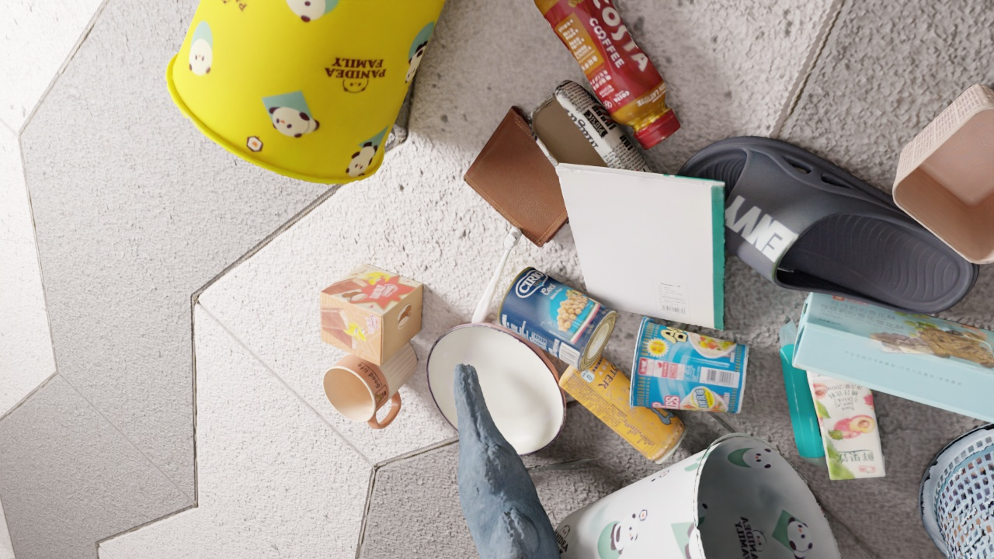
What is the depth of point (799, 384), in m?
0.727
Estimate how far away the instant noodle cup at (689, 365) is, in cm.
73.9
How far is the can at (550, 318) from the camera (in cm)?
78.3
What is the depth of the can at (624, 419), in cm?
81.3
